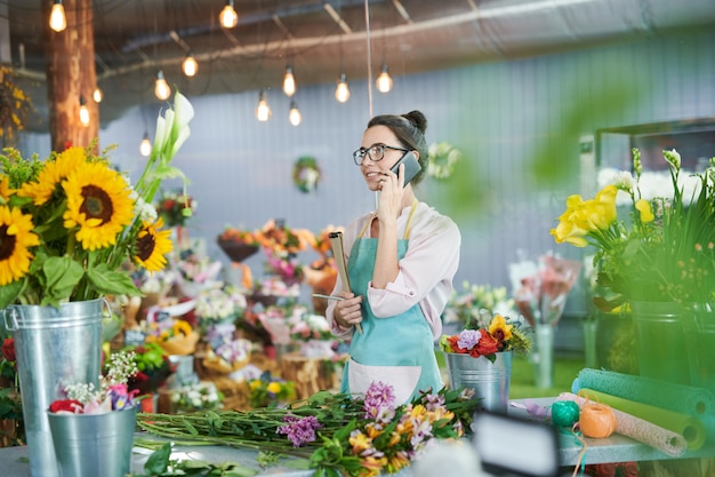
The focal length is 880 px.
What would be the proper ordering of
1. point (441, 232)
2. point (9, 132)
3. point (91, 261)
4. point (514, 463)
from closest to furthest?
point (514, 463) < point (91, 261) < point (441, 232) < point (9, 132)

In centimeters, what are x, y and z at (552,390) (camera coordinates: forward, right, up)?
(614, 136, -106)

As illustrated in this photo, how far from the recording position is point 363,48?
21.5 feet

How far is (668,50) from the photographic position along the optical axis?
586cm

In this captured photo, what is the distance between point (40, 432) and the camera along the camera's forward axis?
171 cm

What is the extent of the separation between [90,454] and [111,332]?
2391mm

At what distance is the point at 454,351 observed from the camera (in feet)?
6.91

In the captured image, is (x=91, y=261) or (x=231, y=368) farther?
(x=231, y=368)

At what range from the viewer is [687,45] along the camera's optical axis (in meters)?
5.78

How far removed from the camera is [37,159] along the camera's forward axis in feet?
5.91

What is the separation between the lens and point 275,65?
21.7 ft

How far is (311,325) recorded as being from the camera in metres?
5.73

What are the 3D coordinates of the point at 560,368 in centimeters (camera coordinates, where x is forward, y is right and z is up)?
(614, 142, -91)

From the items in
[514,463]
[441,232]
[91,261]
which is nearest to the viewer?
[514,463]

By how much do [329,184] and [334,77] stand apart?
2.68 feet

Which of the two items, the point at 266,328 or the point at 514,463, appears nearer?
the point at 514,463

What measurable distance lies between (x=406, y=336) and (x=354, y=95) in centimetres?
427

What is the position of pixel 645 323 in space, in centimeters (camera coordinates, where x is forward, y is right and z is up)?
(197, 65, -19)

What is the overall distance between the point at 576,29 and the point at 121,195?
5.17m

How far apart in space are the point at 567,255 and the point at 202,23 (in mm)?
3168

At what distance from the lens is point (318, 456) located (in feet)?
5.52

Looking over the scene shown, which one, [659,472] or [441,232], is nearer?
[659,472]

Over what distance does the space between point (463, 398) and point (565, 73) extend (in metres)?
4.78
